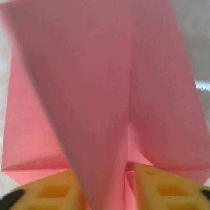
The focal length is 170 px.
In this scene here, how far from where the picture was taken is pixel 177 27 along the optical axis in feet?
0.277

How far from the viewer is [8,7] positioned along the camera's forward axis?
91mm

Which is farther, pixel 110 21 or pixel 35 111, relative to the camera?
pixel 35 111

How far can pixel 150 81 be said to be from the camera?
93mm

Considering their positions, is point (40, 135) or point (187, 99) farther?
point (40, 135)

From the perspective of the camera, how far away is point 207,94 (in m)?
0.091

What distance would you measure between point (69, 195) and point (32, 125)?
66 millimetres

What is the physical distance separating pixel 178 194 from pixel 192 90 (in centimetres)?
5.3

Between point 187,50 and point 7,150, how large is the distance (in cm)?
12.7

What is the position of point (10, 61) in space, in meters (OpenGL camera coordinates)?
(-0.055, 0.025, -0.102)

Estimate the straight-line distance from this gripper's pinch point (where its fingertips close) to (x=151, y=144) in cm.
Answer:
2.7

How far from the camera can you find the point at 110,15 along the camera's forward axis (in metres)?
0.088

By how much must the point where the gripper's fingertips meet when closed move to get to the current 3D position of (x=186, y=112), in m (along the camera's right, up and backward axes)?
(0.041, 0.032, -0.001)

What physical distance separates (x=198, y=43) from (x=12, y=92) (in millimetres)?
108

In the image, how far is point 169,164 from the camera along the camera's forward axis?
9.8 centimetres

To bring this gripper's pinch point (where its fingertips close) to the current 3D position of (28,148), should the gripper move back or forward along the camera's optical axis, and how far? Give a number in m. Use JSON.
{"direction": "forward", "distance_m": 0.023}

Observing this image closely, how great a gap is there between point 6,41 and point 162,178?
10.7 centimetres

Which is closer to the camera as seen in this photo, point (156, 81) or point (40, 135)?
point (156, 81)

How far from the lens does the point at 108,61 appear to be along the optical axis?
0.303 ft

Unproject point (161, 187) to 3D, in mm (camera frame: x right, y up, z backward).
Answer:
(23, -33, -68)

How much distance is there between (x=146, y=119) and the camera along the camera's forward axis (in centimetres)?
9.7

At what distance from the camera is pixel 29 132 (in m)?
0.115

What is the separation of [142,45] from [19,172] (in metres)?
0.112

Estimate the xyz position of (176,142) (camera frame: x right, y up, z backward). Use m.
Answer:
(0.041, -0.021, -0.097)

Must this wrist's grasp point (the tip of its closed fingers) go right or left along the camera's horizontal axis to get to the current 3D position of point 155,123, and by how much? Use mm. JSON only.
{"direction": "right", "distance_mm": 24}
